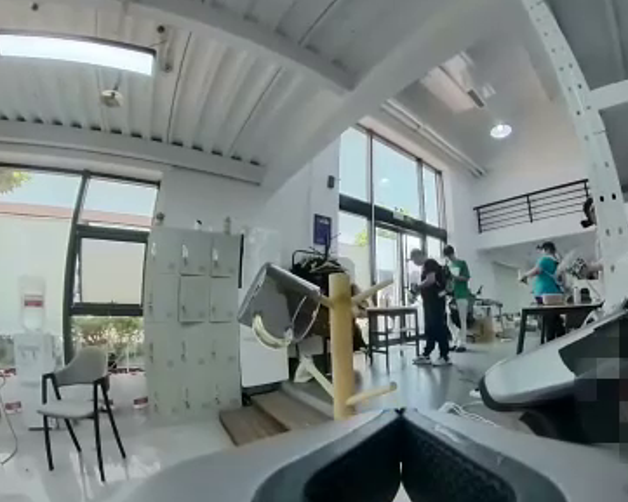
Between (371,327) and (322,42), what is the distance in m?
3.447

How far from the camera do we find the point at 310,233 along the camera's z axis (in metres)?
3.856

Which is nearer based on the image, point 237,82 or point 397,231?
point 237,82

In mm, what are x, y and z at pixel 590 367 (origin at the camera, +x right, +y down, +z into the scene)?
(144, 61, 81)

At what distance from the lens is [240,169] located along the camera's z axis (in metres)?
3.443

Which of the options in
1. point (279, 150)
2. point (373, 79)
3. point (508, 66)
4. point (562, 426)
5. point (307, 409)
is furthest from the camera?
point (508, 66)

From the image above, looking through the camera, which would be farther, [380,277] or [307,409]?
[380,277]

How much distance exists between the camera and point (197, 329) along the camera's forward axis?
2.531 meters

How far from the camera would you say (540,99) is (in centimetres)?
408.8

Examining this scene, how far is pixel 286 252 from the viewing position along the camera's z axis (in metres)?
3.613

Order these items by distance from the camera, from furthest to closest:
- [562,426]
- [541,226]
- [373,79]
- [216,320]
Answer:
[541,226] → [216,320] → [373,79] → [562,426]

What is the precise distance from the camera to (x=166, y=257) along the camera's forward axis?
99.32 inches

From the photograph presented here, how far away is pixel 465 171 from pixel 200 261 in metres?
6.806

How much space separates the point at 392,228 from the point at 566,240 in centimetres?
440.5

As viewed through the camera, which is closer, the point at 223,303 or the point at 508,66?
the point at 223,303

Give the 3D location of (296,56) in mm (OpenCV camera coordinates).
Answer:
(-194, -1371, 1723)

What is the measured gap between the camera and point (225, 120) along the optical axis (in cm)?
267.6

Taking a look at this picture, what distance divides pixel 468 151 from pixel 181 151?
638.1 centimetres

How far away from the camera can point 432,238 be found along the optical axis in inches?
226.80

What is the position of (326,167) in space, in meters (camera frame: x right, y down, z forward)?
(0.161, -1.340, 4.241)

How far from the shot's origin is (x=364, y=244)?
15.617ft

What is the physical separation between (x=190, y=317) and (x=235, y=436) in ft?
3.910

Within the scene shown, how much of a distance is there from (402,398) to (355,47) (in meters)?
2.802
